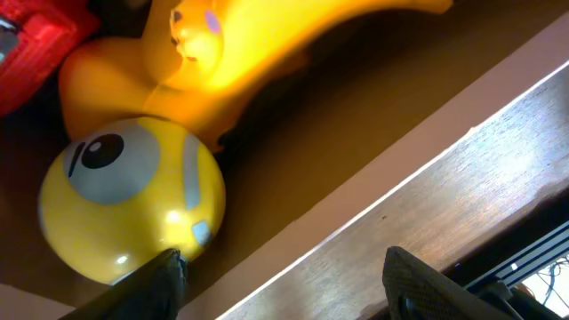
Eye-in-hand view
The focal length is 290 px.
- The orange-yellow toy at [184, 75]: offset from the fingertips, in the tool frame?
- 0.031 metres to the left, 0.056 metres up, 0.023 metres forward
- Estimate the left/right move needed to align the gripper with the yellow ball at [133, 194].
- 0.045 metres to the left
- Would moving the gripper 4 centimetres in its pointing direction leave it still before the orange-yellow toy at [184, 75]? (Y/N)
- N
